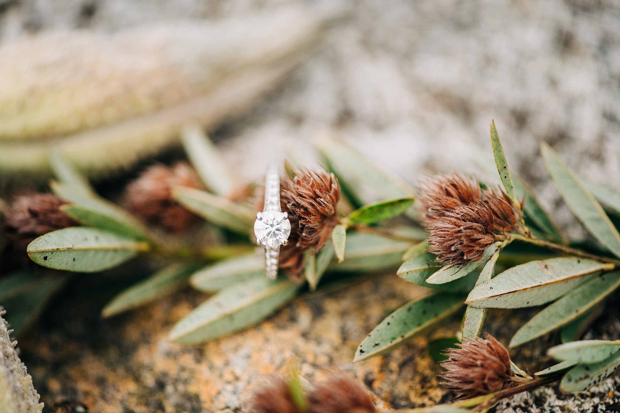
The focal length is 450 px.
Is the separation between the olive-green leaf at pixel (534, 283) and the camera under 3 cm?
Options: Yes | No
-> No
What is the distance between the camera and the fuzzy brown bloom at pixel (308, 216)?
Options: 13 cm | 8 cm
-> 8 cm
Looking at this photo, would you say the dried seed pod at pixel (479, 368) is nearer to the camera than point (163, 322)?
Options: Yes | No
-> Yes
